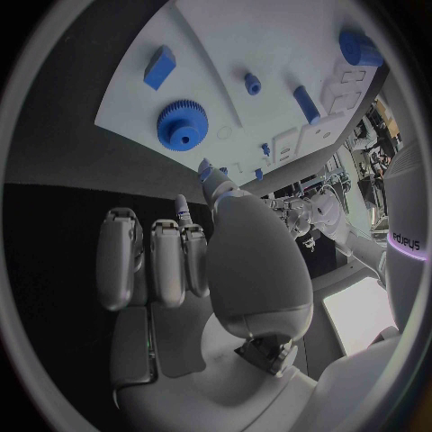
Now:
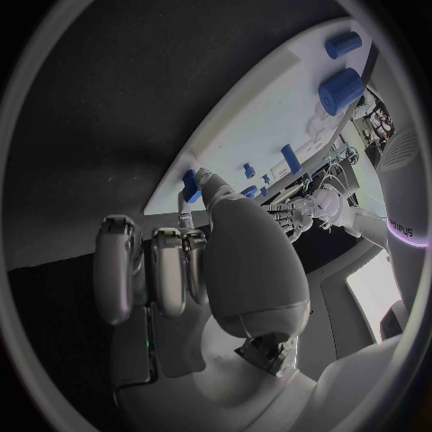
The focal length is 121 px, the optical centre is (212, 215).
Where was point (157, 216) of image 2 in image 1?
[115, 143]
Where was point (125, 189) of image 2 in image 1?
[77, 63]
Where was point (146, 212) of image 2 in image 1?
[98, 122]
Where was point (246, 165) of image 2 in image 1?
[248, 75]
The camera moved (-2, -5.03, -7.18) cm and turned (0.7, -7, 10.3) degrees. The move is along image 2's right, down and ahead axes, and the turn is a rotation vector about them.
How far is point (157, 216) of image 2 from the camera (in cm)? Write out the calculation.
Same point in image 1: (115, 143)
Lens distortion: too large to triangulate
Estimated depth ~ 19.9 cm
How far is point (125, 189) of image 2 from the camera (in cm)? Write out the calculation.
Same point in image 1: (77, 63)
Lens distortion: too large to triangulate
Estimated depth ~ 11.0 cm
